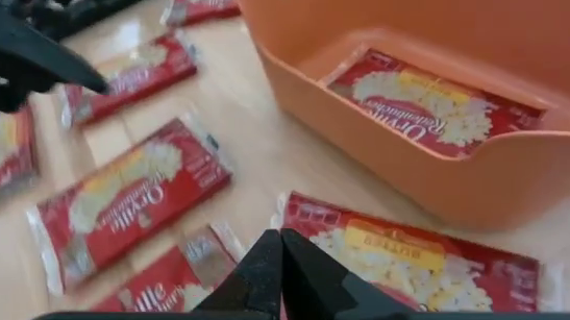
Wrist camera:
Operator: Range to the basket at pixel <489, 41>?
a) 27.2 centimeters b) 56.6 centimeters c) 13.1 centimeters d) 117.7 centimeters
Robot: a)
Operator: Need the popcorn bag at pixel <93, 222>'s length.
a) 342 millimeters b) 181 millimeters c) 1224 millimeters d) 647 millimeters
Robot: b)
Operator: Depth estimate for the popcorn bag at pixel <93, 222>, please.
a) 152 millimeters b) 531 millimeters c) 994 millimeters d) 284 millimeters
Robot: d)
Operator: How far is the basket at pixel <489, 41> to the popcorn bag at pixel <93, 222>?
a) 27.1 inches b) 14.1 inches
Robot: b)
